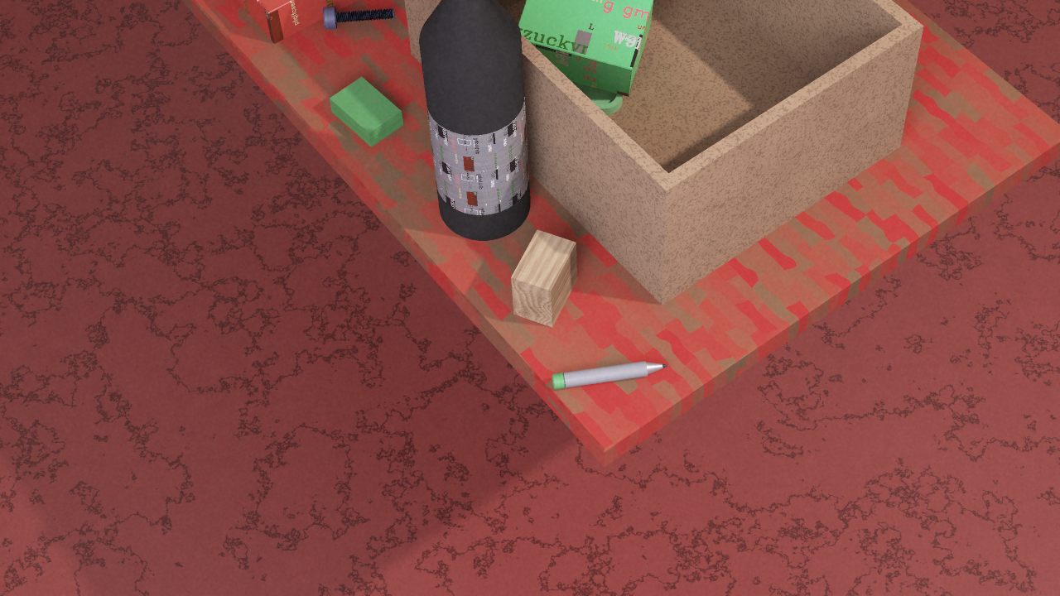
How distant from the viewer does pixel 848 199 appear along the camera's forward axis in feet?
5.921

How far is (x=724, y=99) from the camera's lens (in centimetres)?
187.8

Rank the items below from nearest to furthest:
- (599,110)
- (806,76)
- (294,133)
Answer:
(599,110) < (806,76) < (294,133)

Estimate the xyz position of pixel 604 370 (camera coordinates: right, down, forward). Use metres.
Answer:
(0.067, 0.065, 1.687)

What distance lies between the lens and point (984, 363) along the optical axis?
2.444 metres

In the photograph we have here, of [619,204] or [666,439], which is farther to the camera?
[666,439]

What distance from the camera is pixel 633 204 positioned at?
167.3cm

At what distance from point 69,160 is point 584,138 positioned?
1231 millimetres

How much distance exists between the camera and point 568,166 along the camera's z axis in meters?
1.750

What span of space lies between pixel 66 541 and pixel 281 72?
0.748 metres

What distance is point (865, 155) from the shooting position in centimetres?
180.4

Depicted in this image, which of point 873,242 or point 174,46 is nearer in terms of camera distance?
point 873,242

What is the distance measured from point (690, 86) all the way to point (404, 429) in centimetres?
72.5

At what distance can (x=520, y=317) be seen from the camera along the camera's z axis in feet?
5.709

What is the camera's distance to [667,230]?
5.418 ft

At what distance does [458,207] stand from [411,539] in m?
0.689

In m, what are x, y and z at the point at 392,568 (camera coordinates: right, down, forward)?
(-0.168, 0.329, 2.305)
